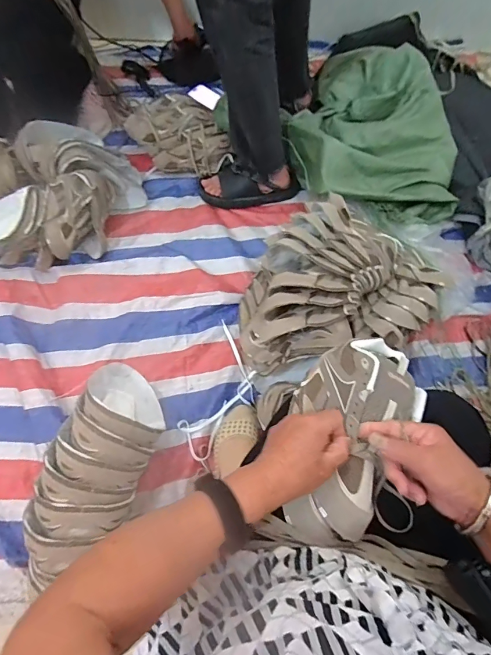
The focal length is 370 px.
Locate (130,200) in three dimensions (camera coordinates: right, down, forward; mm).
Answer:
(-338, -373, 1085)

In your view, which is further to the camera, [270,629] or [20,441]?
[20,441]

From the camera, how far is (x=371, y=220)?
1033mm

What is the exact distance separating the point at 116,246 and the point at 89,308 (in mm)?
198

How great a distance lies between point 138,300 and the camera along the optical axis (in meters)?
0.94

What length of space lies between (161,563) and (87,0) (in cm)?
172.6

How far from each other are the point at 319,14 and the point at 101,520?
2.31 metres

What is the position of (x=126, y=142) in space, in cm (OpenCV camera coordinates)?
(-39.1, -60.6, 120.9)

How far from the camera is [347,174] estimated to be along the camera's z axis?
1.02 m

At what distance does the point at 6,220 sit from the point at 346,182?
3.029 ft

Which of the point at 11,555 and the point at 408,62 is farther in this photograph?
the point at 408,62

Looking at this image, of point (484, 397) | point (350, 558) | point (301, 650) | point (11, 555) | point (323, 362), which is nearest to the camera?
point (301, 650)

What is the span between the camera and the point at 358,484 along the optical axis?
0.40 metres

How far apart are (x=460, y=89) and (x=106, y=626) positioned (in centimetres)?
183.3

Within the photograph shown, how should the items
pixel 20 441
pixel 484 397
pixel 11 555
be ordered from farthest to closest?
pixel 484 397 > pixel 20 441 > pixel 11 555

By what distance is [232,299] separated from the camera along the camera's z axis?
0.95 meters

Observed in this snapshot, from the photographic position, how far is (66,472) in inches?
24.79

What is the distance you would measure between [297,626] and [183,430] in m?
0.61

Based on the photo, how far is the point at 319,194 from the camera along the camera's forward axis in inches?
40.80

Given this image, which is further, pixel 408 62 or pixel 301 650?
pixel 408 62

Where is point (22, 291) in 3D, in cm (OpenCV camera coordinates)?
(-56.5, -9.1, 93.2)

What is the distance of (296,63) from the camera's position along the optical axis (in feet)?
3.85

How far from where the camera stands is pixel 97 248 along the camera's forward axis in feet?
3.32
